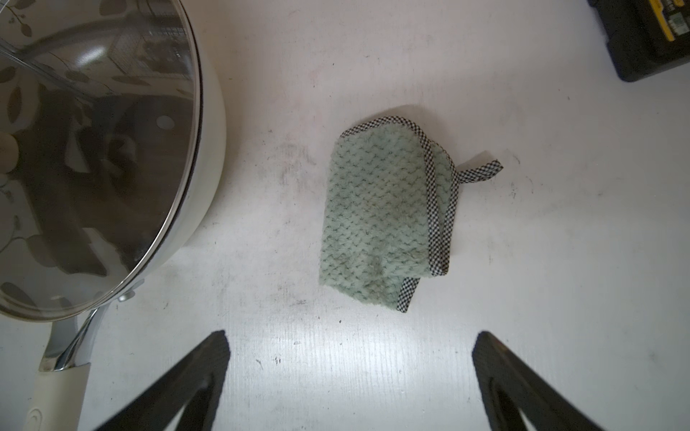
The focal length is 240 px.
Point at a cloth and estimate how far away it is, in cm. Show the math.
Location: (377, 216)
Opposite edges: (358, 300), (427, 136)
Apparent size = sqrt((427 - 358)**2 + (300 - 136)**2) = 178 px
Real size ~ 14.5 cm
Depth = focal length * real size / apparent size = 240 * 14.5 / 178 = 19.6 cm
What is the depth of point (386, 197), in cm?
20.8
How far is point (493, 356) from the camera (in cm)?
8.3
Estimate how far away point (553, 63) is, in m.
0.209
